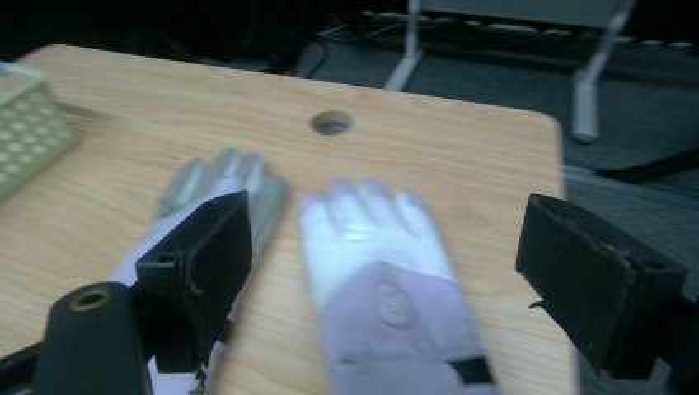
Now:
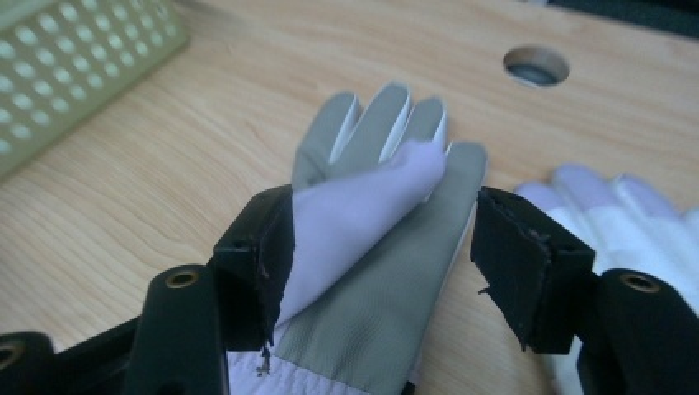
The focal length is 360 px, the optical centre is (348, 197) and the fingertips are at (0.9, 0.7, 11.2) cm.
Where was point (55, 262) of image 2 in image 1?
out of view
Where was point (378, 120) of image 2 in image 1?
[213, 172]
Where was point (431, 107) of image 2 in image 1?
[249, 158]
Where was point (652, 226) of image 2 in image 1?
[370, 206]
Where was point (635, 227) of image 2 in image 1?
[357, 208]
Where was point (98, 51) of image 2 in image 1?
[1, 156]
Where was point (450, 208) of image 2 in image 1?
[255, 216]
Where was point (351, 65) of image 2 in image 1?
[205, 139]
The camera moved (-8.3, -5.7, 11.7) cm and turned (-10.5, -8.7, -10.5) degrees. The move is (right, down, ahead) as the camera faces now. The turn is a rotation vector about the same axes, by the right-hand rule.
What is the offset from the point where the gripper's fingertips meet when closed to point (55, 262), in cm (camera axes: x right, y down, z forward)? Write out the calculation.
Match in image 1: out of view, so can't triangulate
Estimated depth ≈ 21.6 cm
Right of the camera ≈ -17.8 cm
Down from the camera ≈ 4.0 cm
From the fingertips = (right, down, depth) - fingertips = (-17.8, 4.0, 21.6) - (0.9, 0.7, 11.2) = (-18.7, 3.3, 10.4) cm
Is that point where the fingertips would close? no
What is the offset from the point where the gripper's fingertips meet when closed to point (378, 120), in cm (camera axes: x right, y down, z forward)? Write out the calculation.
Match in image 1: (213, 172)
Lens distortion: small
Corrected for the turn = (213, 172) rotated by (10.5, 8.7, 10.5) degrees = (281, 87)
Shift in x = 281 - 378 = -97 px
Pixels from centre = 281 - 348 = -67 px
Depth = (focal length * move right - pixels from centre * move ahead) / shift = (360 * (-8.3) - (-67) * 11.7) / (-97) = (-2988 - (-783.9)) / (-97) = -2204.1 / (-97) = 22.7 cm
Right of the camera = (x - centre x) * depth / focal length = (378 - 348) * 22.7 / 360 = 1.9 cm
Down from the camera = (y - centre y) * depth / focal length = (120 - 197) * 22.7 / 360 = -4.9 cm
From the fingertips = (right, down, depth) - fingertips = (1.9, -4.9, 22.7) - (0.9, 0.7, 11.2) = (1.0, -5.6, 11.5) cm
Is that point where the fingertips would close? no
